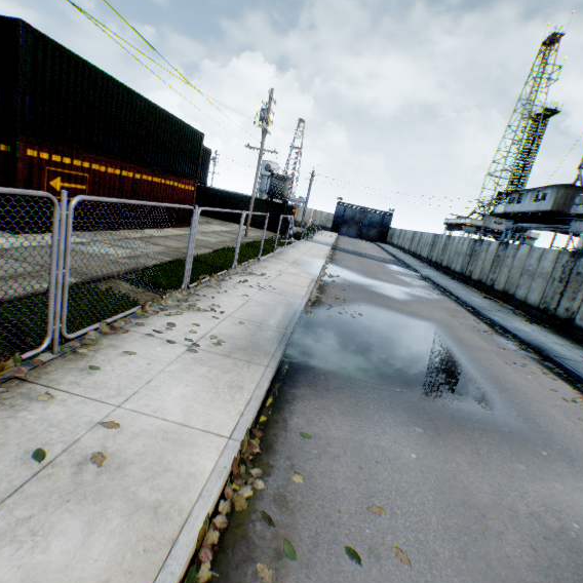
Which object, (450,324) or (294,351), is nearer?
(294,351)

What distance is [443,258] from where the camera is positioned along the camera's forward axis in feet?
100

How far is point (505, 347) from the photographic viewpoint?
1048cm

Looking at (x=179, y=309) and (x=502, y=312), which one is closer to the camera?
(x=179, y=309)

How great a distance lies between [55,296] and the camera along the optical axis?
4.43 metres

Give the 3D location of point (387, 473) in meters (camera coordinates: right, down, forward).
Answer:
(1.16, 2.19, 3.97)

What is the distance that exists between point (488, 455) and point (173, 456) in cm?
431

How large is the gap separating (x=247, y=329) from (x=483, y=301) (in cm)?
1602

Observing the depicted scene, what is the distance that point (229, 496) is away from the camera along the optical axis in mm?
3232

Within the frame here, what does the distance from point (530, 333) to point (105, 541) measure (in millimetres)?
14516

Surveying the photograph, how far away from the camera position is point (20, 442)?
3.14m

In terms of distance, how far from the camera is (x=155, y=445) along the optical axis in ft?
11.2

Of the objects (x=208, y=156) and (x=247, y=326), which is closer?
(x=247, y=326)

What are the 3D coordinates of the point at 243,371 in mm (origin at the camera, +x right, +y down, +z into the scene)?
(-748, 1250, 5237)

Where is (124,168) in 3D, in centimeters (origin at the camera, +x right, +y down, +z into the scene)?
(-740, -547, 1473)

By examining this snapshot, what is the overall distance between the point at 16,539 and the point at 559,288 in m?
18.3

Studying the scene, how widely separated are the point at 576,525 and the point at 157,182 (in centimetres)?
1910

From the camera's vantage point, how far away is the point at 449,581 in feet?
9.40

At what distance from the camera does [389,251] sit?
1737 inches

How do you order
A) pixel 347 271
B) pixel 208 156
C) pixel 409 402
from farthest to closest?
pixel 208 156 > pixel 347 271 > pixel 409 402

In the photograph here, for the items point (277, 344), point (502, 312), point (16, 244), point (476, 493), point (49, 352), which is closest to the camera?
point (476, 493)

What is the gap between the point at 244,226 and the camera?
32994mm

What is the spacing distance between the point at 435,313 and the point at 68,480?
12953 mm
